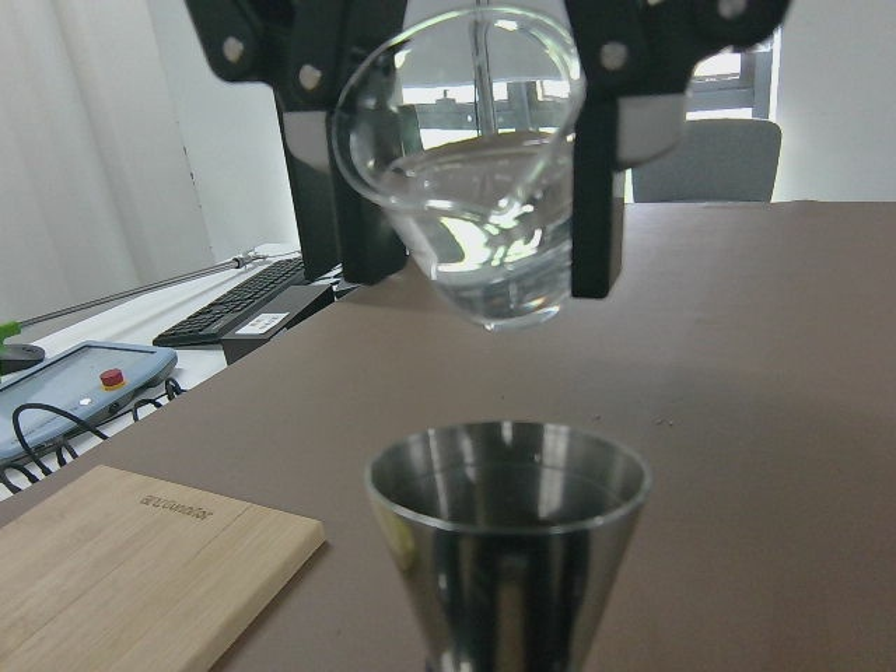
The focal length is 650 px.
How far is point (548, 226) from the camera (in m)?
0.175
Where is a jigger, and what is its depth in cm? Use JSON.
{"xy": [508, 518], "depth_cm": 25.0}
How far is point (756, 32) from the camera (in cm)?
13.3
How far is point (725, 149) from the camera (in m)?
1.995
